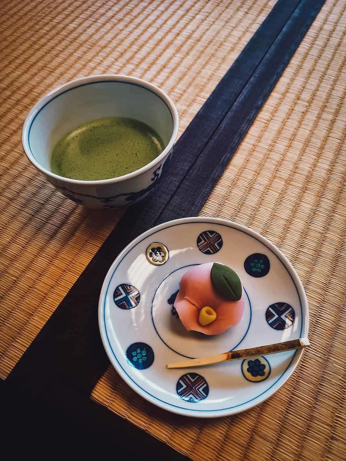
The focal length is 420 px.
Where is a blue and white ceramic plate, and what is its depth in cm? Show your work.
Position in the image: (169, 341)
Endpoints: (100, 297), (305, 335)
Apparent span = sqrt((305 - 100)^2 + (335 - 297)^2) = 208 px
Real span: about 15.4 cm
Depth = focal length * real span / apparent span = 420 * 15.4 / 208 = 31.1 cm
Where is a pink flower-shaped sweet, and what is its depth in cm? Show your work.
Position in the image: (204, 297)
Endpoints: (182, 277), (229, 327)
Apparent span = sqrt((229 - 182)^2 + (327 - 277)^2) = 69 px
Real span: about 5.0 cm
Depth = focal length * real span / apparent span = 420 * 5.0 / 69 = 30.4 cm
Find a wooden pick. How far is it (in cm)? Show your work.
Position in the image: (242, 353)
Endpoints: (168, 367), (308, 342)
Apparent span = sqrt((308 - 168)^2 + (367 - 342)^2) = 142 px
Real span: about 9.9 cm
Depth = focal length * real span / apparent span = 420 * 9.9 / 142 = 29.3 cm
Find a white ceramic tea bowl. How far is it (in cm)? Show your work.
Position in the image: (88, 109)
Endpoints: (22, 136), (176, 130)
Apparent span = sqrt((176 - 22)^2 + (136 - 130)^2) = 154 px
Real span: about 13.3 cm
Depth = focal length * real span / apparent span = 420 * 13.3 / 154 = 36.3 cm
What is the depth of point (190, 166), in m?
0.408
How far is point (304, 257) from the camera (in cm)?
36.1
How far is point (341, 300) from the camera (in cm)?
34.2
